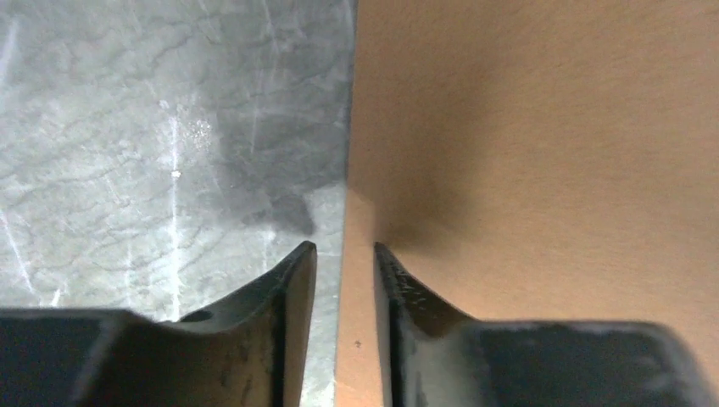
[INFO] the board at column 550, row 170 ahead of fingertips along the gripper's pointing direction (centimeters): 1
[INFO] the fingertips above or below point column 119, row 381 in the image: above
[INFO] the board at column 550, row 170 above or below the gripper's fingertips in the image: above
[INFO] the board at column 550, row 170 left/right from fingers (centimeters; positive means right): 7
